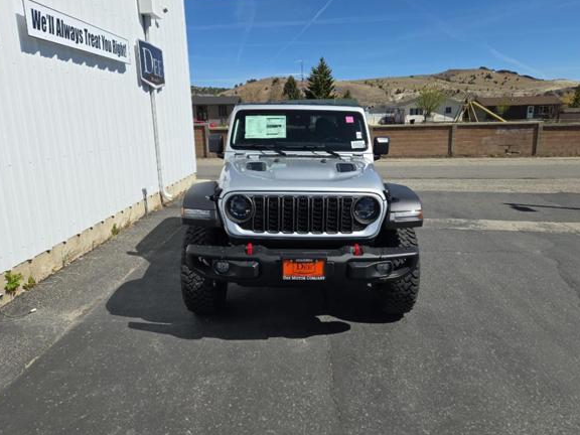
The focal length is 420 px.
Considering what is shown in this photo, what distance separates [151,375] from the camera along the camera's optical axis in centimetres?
300

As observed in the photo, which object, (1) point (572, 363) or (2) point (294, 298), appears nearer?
(1) point (572, 363)

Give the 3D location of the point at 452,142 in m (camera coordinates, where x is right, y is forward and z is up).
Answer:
(8.91, 22.96, 4.11)

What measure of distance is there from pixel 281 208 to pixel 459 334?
189 centimetres

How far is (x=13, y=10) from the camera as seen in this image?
4317 mm

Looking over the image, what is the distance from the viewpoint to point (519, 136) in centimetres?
2255

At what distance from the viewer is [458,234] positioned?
693 centimetres

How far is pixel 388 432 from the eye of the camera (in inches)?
95.9

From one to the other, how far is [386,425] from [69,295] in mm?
3422

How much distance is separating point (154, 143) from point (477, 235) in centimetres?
615

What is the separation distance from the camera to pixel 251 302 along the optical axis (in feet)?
13.8

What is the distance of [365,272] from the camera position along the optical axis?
3.07 meters

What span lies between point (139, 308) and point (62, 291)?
100 centimetres

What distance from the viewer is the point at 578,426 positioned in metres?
2.46

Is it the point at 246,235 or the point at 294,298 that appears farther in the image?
the point at 294,298

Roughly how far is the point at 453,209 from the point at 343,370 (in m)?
6.81

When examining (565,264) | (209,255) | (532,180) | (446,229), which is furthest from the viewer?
(532,180)

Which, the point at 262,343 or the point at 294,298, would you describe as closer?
the point at 262,343

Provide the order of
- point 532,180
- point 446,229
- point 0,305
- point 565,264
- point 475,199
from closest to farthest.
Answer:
point 0,305 → point 565,264 → point 446,229 → point 475,199 → point 532,180

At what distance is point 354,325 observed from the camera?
3.73 m

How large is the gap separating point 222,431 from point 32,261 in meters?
3.21

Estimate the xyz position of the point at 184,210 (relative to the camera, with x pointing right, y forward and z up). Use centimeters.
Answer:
(-84, 335, 5)

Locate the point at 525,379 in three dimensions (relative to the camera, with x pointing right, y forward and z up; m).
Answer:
(1.65, 2.93, -1.14)
